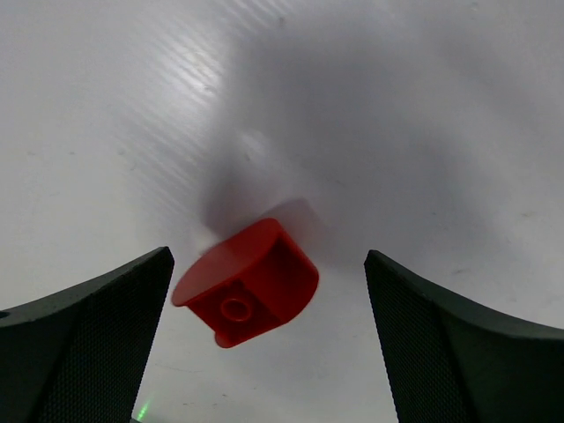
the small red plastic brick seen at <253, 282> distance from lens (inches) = 5
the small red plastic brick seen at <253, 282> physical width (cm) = 5
